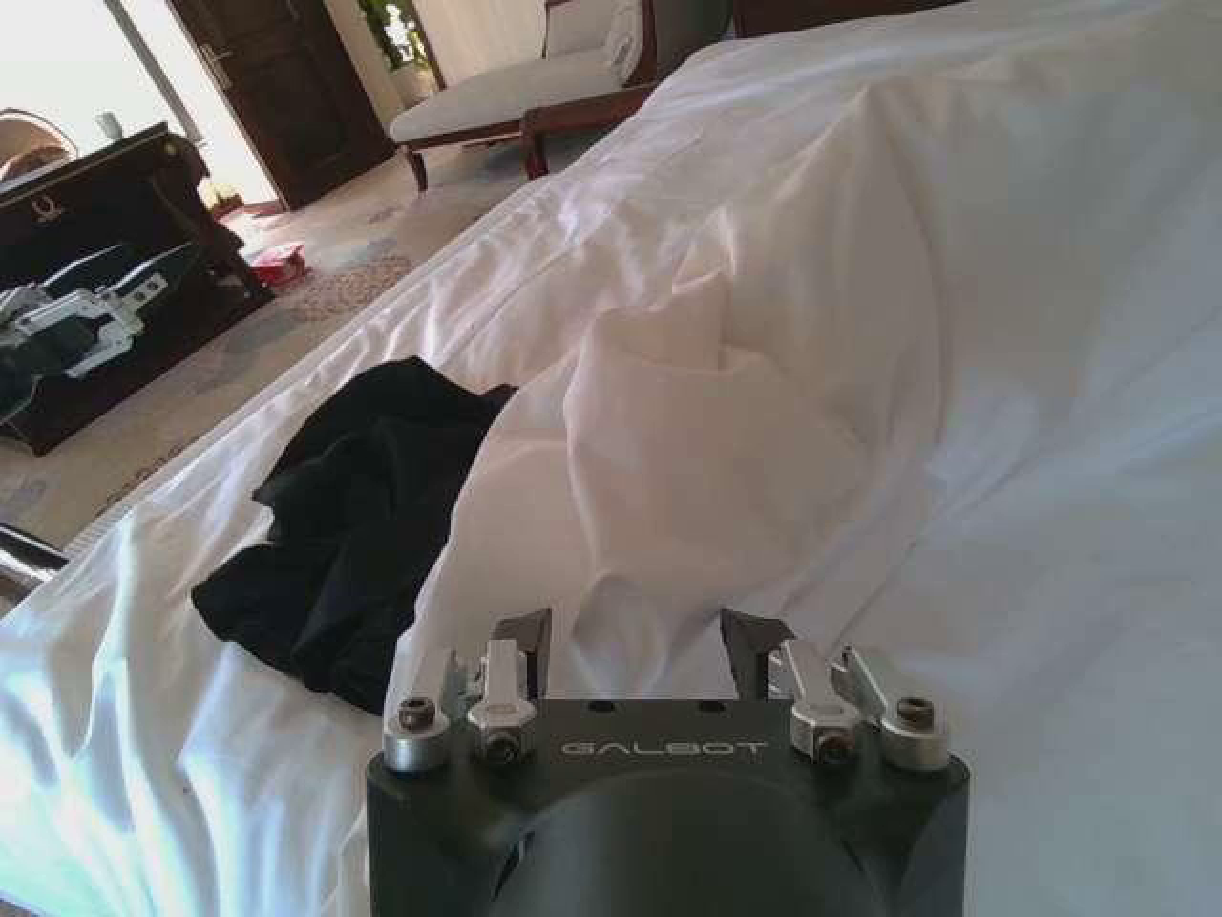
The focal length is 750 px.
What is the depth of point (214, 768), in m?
0.471
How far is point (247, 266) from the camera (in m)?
3.500
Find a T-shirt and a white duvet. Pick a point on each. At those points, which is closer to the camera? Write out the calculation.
T-shirt: at (354, 516), depth ≈ 54.9 cm
White duvet: at (669, 440), depth ≈ 23.8 cm
Compare the depths: 23.8 < 54.9
Closer: white duvet
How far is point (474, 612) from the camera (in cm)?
21.7
